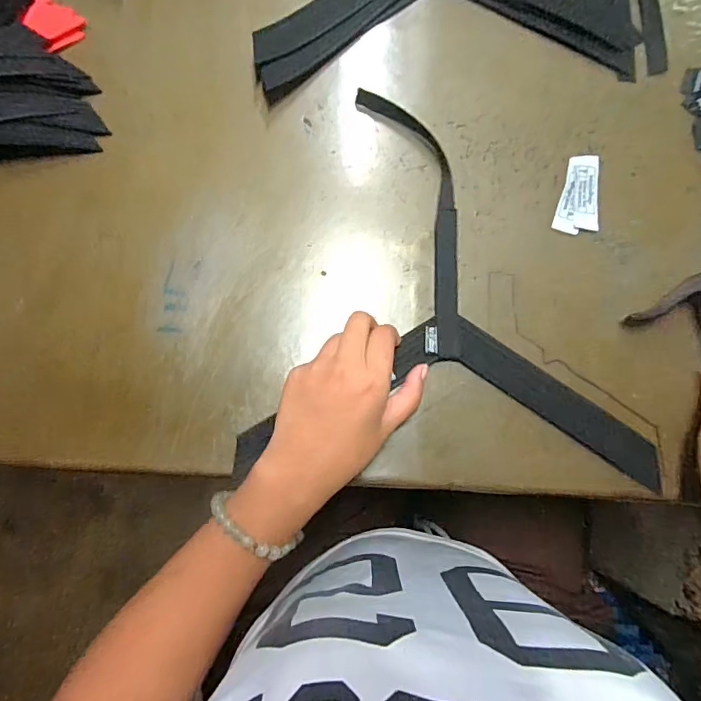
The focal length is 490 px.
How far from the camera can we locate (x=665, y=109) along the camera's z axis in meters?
0.418

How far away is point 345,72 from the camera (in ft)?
1.337

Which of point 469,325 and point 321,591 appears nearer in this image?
point 321,591

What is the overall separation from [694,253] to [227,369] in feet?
1.265

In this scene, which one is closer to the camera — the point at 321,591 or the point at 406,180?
the point at 321,591

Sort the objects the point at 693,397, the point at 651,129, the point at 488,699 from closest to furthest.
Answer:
the point at 488,699, the point at 693,397, the point at 651,129

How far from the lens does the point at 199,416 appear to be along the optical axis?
0.366 m

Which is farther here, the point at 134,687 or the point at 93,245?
the point at 93,245

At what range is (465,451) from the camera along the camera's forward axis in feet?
1.189

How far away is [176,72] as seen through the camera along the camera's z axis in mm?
401

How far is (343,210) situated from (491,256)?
0.125m

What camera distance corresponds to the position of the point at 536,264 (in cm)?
39.4

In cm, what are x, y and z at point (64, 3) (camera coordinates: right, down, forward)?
(-23.6, -28.6, 40.3)

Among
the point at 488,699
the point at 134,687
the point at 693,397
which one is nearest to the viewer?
the point at 488,699

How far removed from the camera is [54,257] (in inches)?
14.80

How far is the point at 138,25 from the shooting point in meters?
0.407

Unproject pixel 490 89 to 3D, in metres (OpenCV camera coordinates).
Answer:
(0.119, -0.222, 0.415)

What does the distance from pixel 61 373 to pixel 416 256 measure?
0.285 m

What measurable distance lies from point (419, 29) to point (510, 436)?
0.346 m

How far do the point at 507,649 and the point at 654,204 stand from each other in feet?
1.178

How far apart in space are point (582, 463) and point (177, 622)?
302 millimetres

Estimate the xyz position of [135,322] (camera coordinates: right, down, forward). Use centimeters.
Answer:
(-16.6, -2.2, 37.7)

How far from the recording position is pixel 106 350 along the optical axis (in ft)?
1.217
